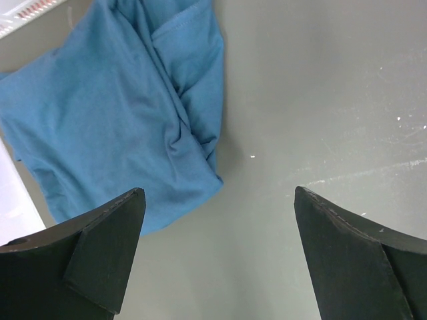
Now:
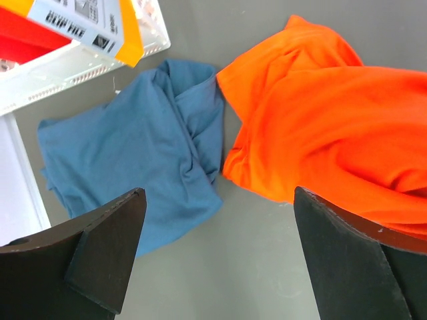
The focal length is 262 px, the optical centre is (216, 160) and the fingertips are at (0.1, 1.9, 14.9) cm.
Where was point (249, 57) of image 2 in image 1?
out of view
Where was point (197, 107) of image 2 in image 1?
[183, 49]
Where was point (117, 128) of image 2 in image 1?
[79, 83]
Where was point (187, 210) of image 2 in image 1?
[176, 192]
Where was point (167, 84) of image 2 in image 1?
[138, 13]
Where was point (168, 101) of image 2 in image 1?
[141, 41]
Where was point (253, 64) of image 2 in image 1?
out of view
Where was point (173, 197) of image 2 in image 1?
[159, 175]
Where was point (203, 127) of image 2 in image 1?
[196, 77]
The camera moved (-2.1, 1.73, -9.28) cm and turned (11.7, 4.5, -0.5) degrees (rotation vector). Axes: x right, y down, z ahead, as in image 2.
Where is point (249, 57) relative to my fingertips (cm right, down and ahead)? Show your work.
Same point in image 1: out of view, so can't triangulate
Depth ≈ 31.9 cm
Right of the camera ≈ 4.0 cm
Down from the camera ≈ -12.7 cm
Offset = (right, down, depth) - fingertips = (4.0, -12.7, 31.9) - (0.1, 1.9, 14.9) = (3.9, -14.6, 17.0) cm
Between the fingers? no
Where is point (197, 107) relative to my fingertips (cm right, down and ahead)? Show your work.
Same point in image 1: (183, 49)
Lens distortion: small
With the camera's turn undone = (183, 49) rotated by (-11.7, -4.5, 0.5) degrees = (165, 107)
Shift in x = 165 - 197 = -32 px
Pixels from centre = 165 - 216 = -51 px
Depth = (focal length × move right - pixels from centre × move ahead) / shift = (262 × (-2.1) - (-51) × (-9.28)) / (-32) = (-550.2 - 473.28) / (-32) = -1023.48 / (-32) = 32.0 cm
Right of the camera = (x - centre x) × depth / focal length = (197 - 216) × 32.0 / 262 = -2.3 cm
Down from the camera = (y - centre y) × depth / focal length = (107 - 160) × 32.0 / 262 = -6.5 cm
Offset = (right, down, depth) - fingertips = (-2.3, -6.5, 32.0) - (0.1, 1.9, 14.9) = (-2.4, -8.4, 17.1) cm
Between the fingers? no
